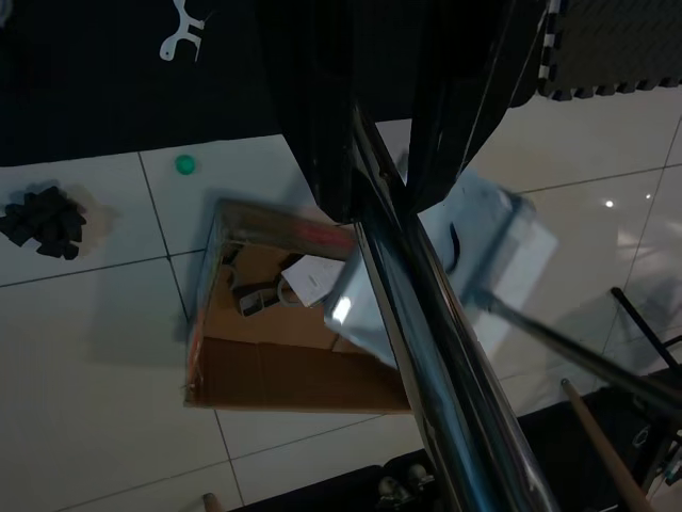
Give me the range from the camera to the spot at 644,234. A rough figure will do.
102cm.
checking depth order, the spot at 184,209 or the spot at 159,62 nearer the camera?
The spot at 159,62.
What distance is the spot at 289,203 from the camera at? A rough figure will do.
72cm.
Along the viewing direction, how far away is the spot at 246,165? A rough figure will do.
67cm.
